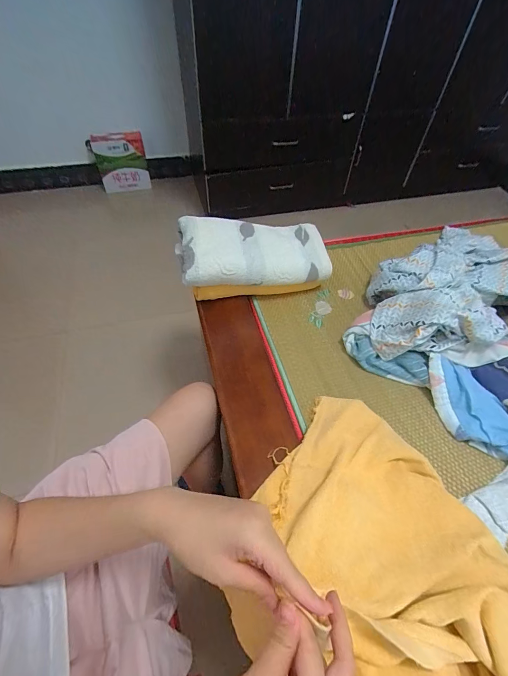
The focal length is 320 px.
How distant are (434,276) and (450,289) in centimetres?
4.7

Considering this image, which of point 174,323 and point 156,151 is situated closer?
point 174,323

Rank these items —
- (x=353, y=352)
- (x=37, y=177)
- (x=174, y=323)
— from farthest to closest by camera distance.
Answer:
1. (x=37, y=177)
2. (x=174, y=323)
3. (x=353, y=352)

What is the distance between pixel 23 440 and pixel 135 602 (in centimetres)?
129.3

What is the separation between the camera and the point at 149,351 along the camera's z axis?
4.649 feet

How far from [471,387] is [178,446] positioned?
1.865ft

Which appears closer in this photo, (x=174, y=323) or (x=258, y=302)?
(x=258, y=302)

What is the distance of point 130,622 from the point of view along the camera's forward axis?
377 millimetres

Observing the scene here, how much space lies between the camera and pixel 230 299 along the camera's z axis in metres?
0.75

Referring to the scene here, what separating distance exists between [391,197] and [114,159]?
1.64 metres

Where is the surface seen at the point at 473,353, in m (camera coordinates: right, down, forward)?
(0.439, 0.032, 0.644)

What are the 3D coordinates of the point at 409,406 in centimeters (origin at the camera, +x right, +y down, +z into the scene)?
(31.1, 13.8, 64.5)

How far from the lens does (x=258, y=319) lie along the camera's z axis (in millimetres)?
713

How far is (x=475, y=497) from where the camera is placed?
0.52m

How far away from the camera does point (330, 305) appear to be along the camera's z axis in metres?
0.81

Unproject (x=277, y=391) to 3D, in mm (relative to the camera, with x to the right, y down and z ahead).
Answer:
(44, 98, 587)

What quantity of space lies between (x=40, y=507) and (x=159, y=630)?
0.765 feet

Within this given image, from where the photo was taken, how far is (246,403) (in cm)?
58.6

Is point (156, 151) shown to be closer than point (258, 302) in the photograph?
No

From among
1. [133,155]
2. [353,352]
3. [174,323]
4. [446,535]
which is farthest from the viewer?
[133,155]

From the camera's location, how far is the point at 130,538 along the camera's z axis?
10.64 inches

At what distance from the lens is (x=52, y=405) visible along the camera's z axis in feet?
4.60

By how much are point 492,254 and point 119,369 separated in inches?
54.93
